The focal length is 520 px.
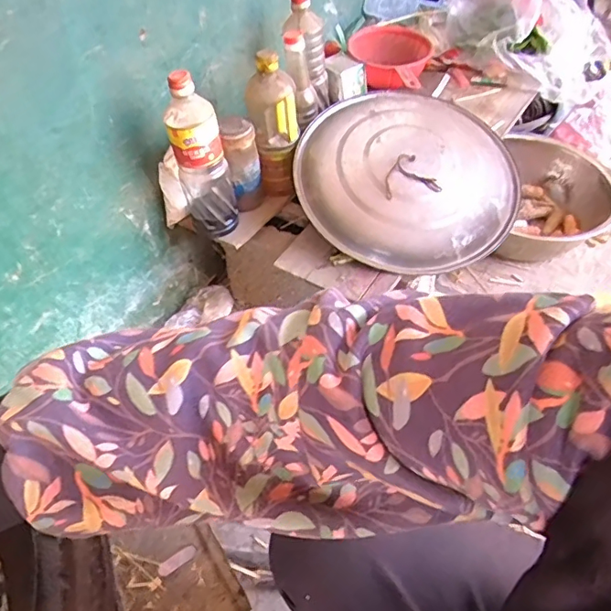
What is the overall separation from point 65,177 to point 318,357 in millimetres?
630

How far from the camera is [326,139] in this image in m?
0.882

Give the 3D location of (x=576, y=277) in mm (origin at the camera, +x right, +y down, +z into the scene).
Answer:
(526, -54, 998)

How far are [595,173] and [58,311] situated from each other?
107.9 cm

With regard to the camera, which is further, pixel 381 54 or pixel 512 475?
pixel 381 54

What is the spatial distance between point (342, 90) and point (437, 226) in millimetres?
465

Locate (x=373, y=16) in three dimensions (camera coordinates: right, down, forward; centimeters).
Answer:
(16.0, -68.0, 121.0)

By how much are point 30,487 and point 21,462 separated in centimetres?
1.4

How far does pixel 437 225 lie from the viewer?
80.0 centimetres

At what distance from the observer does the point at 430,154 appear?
83.9cm

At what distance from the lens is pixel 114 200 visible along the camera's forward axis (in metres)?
0.818

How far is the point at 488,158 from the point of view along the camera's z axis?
2.752 ft

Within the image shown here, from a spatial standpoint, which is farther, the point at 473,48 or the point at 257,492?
the point at 473,48

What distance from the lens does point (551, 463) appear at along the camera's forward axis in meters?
0.177

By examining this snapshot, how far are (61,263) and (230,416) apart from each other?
0.628m

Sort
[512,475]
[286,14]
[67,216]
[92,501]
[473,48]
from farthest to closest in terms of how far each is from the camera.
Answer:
[473,48], [286,14], [67,216], [92,501], [512,475]

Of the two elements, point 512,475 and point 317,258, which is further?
point 317,258

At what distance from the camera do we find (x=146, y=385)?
0.846 feet

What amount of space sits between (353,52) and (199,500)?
1162 mm

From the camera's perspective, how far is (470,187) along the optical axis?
0.820 m

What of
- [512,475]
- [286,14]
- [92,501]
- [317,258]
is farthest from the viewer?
[286,14]

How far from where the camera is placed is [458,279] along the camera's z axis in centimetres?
106.0

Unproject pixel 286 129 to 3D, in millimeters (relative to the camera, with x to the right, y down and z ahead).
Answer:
(-31, -295, 864)
